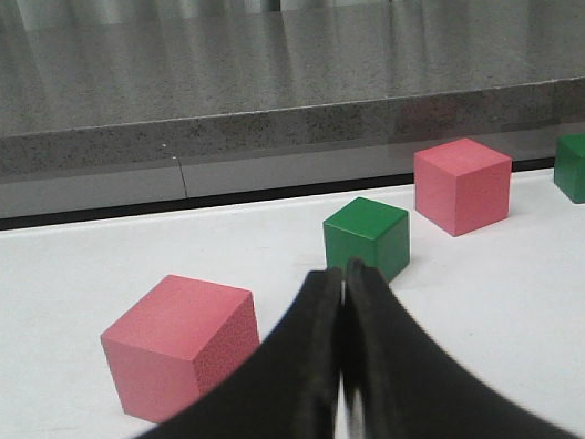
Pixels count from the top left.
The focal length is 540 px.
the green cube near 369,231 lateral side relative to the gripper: Right
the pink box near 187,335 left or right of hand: Left
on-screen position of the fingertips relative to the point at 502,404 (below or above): Above
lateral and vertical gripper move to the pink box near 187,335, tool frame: 0.081 m left; 0.111 m down
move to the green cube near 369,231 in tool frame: 0.024 m right; 0.103 m down; 0.263 m forward
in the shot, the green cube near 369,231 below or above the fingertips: Above
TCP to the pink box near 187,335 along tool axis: 0.153 m
